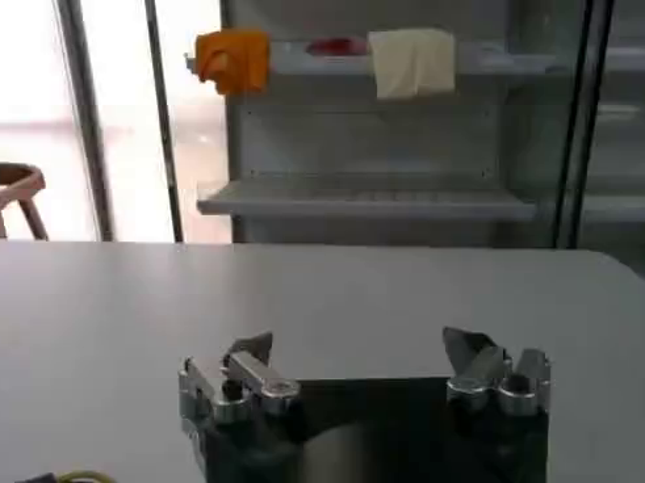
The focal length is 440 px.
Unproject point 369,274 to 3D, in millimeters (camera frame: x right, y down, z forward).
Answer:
(58, 41, 526)

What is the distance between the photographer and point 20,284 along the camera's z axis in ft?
1.74

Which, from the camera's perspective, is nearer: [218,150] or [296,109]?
[296,109]

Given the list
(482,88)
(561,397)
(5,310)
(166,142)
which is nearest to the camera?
(561,397)

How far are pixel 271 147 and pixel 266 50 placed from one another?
458 millimetres

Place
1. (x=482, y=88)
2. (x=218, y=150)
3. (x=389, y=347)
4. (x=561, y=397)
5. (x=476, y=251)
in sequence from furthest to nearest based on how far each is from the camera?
(x=218, y=150)
(x=482, y=88)
(x=476, y=251)
(x=389, y=347)
(x=561, y=397)

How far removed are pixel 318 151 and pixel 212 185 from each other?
377 mm

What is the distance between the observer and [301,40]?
56.68 inches

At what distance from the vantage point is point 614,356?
13.54 inches

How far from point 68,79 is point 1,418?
1871 mm

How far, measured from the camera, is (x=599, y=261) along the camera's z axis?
1.810 ft

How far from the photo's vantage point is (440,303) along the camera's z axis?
1.464 feet

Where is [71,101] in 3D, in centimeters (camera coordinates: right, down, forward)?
(-102.2, -57.0, 184.4)

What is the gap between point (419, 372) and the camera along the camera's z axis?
33.6 centimetres

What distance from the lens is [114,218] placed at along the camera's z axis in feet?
6.48

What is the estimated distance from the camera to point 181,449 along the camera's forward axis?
0.27 m

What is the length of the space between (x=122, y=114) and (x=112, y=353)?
1.70m

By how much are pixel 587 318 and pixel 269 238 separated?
4.142 feet

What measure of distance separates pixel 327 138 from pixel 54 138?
123.9cm

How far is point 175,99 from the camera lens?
1.75 m

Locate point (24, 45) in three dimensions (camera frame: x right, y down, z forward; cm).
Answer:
(-118.6, -78.2, 181.6)

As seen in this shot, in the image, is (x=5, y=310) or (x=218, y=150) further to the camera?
(x=218, y=150)

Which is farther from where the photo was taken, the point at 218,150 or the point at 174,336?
the point at 218,150
